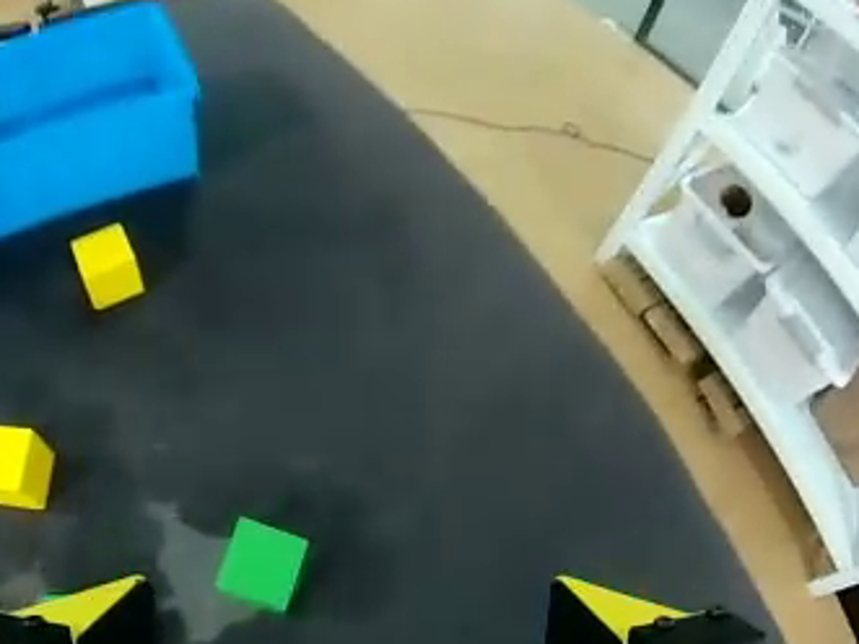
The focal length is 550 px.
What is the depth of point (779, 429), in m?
1.049
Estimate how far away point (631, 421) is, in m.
0.289
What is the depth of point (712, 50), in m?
2.024
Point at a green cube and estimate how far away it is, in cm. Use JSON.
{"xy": [263, 559], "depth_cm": 20.3}
